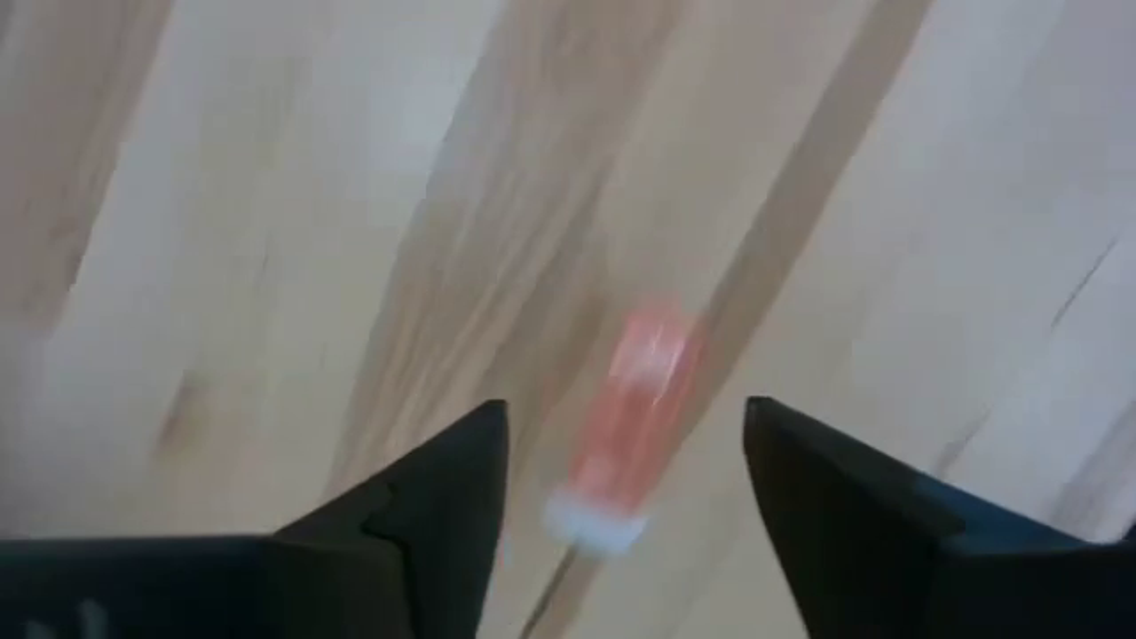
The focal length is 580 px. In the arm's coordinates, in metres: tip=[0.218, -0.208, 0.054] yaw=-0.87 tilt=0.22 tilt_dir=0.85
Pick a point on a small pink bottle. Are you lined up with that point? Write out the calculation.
Small pink bottle: pixel (625, 426)
Going straight down, the gripper lands at: (615, 361)
Offset right in the image ≈ 0.004 m
Offset up in the image ≈ -0.020 m
Image right, in the arm's axes = (cos(yaw), sin(yaw)) = (cos(-0.87), sin(-0.87)) = (0.645, -0.764)
Image up, in the arm's axes = (-sin(yaw), cos(yaw)) = (0.764, 0.645)
Move = offset right · image right + offset up · image up = 0.004 · (0.645, -0.764) + (-0.020) · (0.764, 0.645) = (-0.013, -0.016) m
Target = tip + move = (0.218, -0.208) + (-0.013, -0.016) = (0.205, -0.224) m
Length of the move = √((-0.013)² + (-0.016)²) = 0.021 m
Lined up (within 0.02 m)? 0.021 ≥ 0.02, so no
